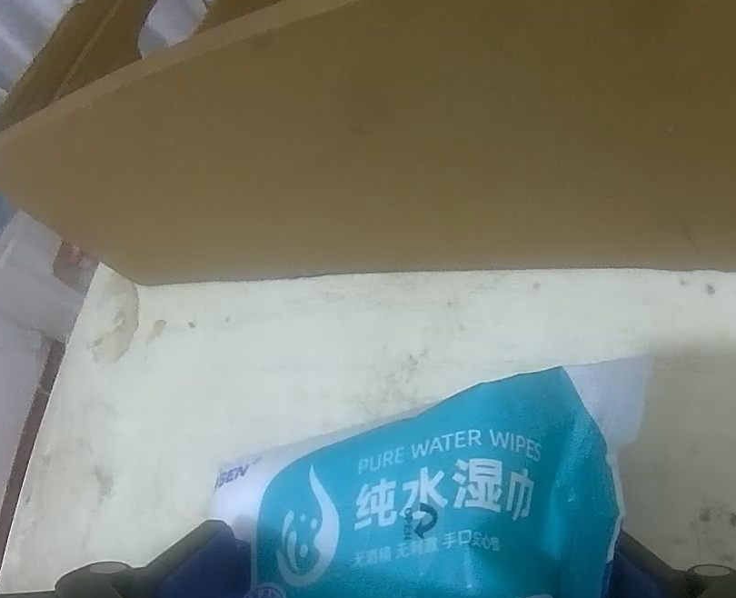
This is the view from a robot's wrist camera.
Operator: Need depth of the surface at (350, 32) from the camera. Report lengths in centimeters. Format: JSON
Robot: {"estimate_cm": 14.9}
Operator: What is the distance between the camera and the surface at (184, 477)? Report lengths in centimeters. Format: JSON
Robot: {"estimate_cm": 26.0}
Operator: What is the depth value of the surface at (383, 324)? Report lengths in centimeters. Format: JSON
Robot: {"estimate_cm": 24.6}
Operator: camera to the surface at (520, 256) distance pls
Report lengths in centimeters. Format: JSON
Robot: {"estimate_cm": 21.7}
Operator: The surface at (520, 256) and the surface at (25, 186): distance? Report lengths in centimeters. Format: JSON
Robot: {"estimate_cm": 20.6}
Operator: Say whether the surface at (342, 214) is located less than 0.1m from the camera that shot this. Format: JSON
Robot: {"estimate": false}
